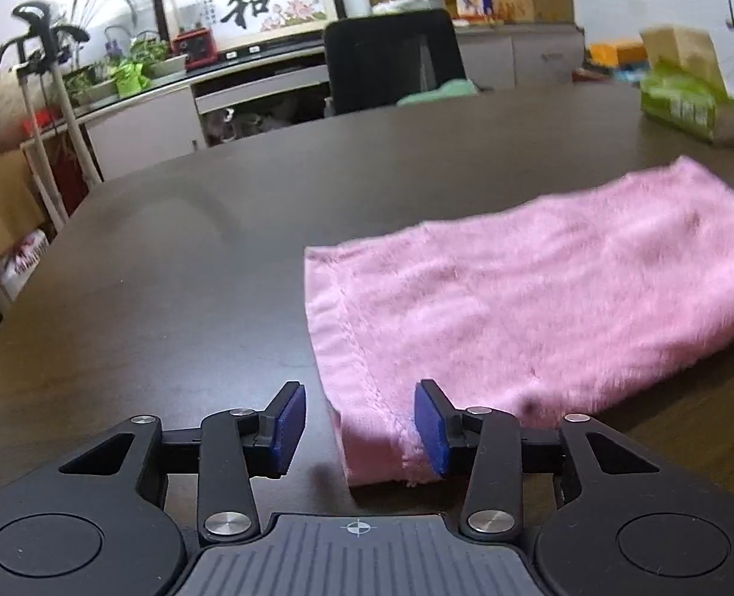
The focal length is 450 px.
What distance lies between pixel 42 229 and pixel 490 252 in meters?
1.764

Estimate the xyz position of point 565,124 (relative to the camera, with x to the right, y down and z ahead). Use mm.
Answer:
(244, -211, 482)

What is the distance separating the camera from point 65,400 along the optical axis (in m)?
0.211

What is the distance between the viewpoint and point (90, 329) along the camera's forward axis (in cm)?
26.6

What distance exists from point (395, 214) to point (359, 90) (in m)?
1.159

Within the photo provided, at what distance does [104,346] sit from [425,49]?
1.406 metres

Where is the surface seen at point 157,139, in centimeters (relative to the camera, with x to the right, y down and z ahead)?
(-74.3, -55.8, 139.1)

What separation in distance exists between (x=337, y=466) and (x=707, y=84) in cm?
61.3

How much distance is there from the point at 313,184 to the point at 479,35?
4.958ft

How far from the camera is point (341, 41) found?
1.254m

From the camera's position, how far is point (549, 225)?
25.8cm

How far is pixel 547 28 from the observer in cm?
153.7

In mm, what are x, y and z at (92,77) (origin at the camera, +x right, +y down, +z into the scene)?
(-1073, -857, 1352)

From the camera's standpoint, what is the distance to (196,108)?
1384mm

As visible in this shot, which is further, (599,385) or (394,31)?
(394,31)

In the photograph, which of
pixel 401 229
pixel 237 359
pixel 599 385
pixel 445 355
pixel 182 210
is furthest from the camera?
pixel 182 210

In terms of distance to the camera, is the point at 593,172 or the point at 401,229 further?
the point at 593,172

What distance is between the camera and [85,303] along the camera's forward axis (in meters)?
0.294

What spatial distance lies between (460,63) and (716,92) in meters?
1.073

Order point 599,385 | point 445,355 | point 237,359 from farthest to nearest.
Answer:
point 237,359 > point 445,355 > point 599,385

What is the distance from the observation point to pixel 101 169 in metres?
1.376

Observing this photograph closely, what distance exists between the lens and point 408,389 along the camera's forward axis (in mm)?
179
